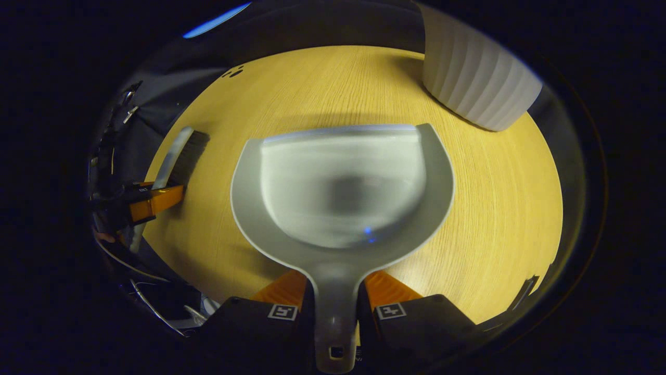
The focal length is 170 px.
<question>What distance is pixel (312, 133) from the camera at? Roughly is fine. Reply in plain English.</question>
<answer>Looks like 17 centimetres.</answer>
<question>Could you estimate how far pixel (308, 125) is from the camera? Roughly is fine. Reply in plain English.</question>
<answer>Approximately 19 centimetres.</answer>
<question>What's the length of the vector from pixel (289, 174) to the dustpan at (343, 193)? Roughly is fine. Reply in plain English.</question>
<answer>Approximately 6 centimetres.</answer>
